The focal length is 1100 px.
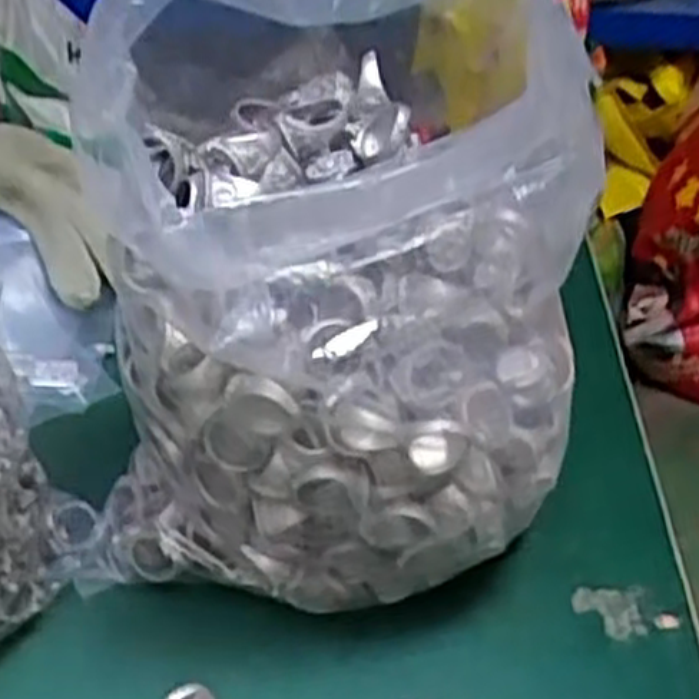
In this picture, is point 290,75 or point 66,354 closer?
point 290,75

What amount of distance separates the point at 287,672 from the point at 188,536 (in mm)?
73

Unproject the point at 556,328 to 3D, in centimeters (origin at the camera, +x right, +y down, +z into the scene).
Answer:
(8.5, -0.8, 45.5)

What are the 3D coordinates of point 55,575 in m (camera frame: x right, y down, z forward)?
(-0.136, 0.104, 0.496)

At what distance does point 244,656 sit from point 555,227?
222mm

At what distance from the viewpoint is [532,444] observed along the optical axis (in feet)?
1.419

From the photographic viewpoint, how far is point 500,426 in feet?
1.386

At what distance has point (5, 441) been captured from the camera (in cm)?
41.4

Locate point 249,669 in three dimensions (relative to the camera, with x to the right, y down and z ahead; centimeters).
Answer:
(-4.2, 13.6, 45.6)

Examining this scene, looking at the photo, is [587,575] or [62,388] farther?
[62,388]

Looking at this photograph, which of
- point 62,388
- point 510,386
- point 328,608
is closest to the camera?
point 510,386

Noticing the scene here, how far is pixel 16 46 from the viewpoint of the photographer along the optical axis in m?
1.799

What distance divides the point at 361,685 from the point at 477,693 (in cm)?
4.8

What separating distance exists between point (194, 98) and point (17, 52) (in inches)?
57.14

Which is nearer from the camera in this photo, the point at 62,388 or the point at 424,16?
the point at 424,16

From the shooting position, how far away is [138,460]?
497mm

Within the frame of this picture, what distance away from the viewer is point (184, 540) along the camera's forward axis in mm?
475

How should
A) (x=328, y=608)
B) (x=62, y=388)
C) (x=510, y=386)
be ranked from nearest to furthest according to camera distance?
(x=510, y=386) → (x=328, y=608) → (x=62, y=388)

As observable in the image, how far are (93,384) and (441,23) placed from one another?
28.5cm

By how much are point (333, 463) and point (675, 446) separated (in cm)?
152.1

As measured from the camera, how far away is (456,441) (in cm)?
39.4

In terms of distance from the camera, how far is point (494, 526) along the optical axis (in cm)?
43.9

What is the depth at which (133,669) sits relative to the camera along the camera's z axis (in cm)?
46.1
